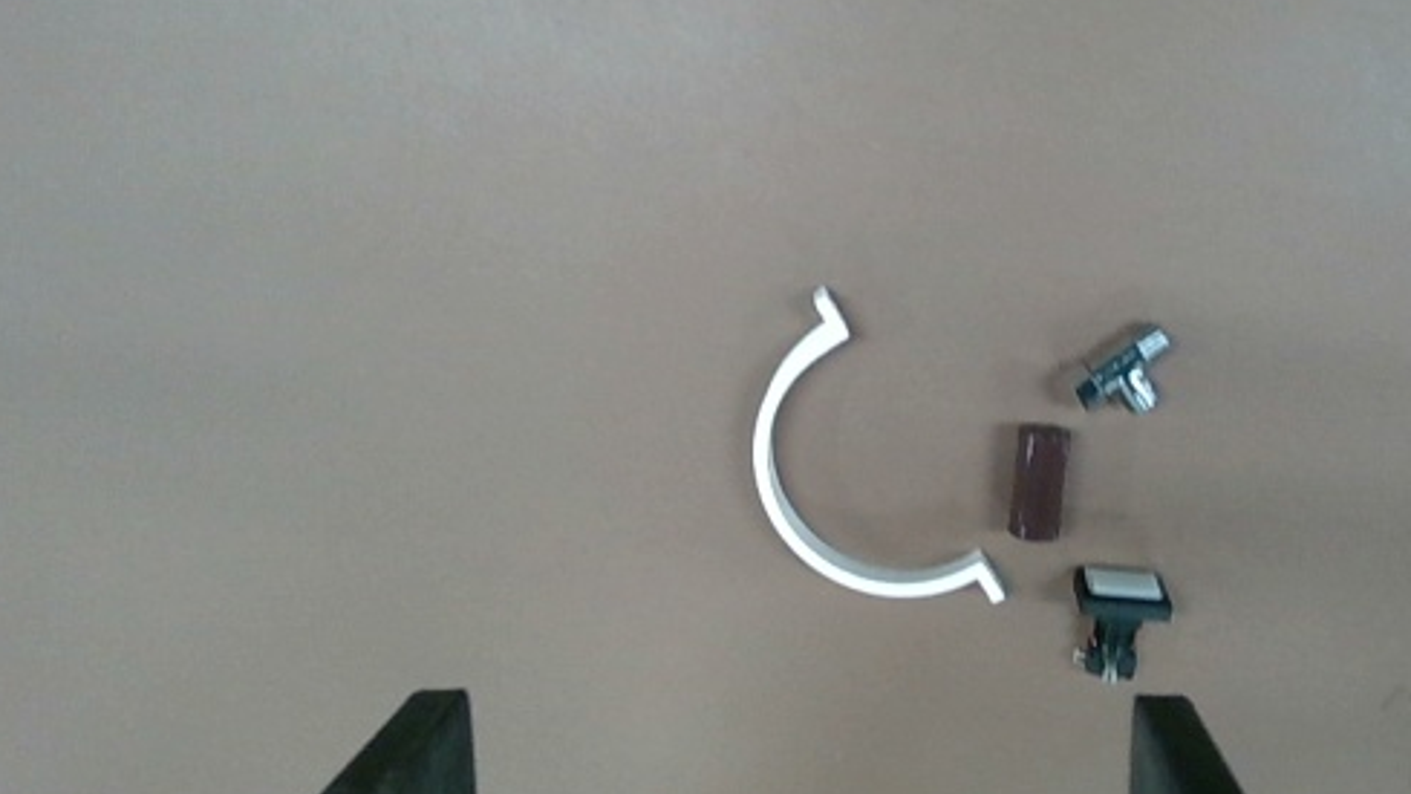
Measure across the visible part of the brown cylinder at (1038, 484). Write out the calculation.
Physical span: about 6.4 cm
Endpoints: (1032, 541), (1045, 426)
Apparent span = sqrt((1045 - 1032)^2 + (541 - 426)^2) = 116 px
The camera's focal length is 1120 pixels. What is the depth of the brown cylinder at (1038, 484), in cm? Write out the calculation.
Distance = focal length * physical span / apparent span = 1120 * 6.4 / 116 = 61.8 cm
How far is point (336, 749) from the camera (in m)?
0.673
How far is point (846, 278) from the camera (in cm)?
61.9
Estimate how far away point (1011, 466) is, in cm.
63.6
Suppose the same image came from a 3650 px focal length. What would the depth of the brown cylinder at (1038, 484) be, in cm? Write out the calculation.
Distance = focal length * physical span / apparent span = 3650 * 6.4 / 116 = 201.4 cm
